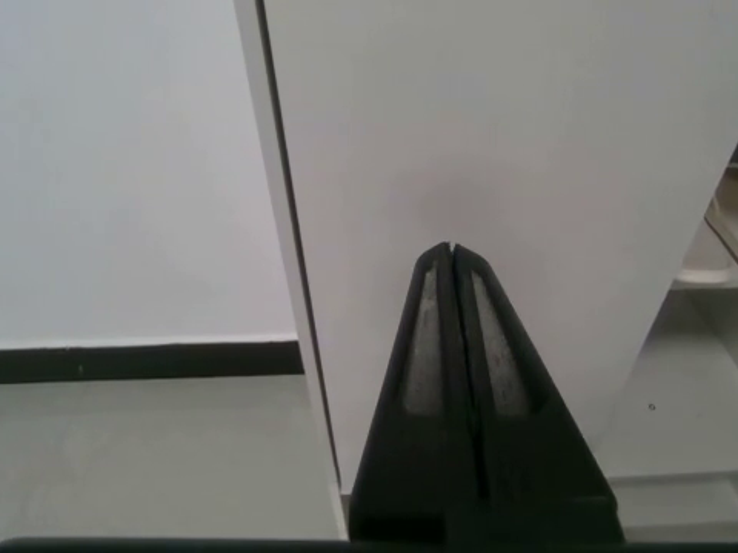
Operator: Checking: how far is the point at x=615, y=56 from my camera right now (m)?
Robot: about 0.238 metres
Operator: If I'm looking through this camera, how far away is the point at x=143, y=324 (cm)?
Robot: about 76.5 centimetres
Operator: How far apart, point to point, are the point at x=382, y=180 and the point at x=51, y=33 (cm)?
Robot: about 43.1 centimetres
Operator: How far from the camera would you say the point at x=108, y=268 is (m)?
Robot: about 0.700 metres
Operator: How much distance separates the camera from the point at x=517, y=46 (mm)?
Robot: about 235 millimetres
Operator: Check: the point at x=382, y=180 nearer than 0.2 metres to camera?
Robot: no
